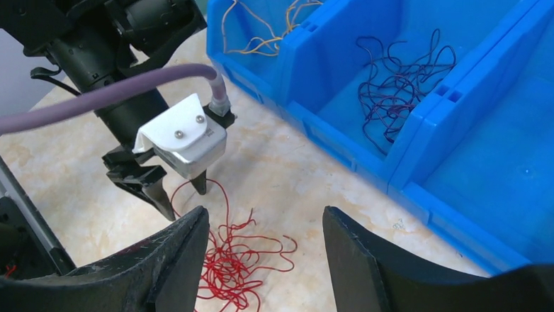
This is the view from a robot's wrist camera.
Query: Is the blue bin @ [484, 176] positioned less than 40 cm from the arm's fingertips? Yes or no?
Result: Yes
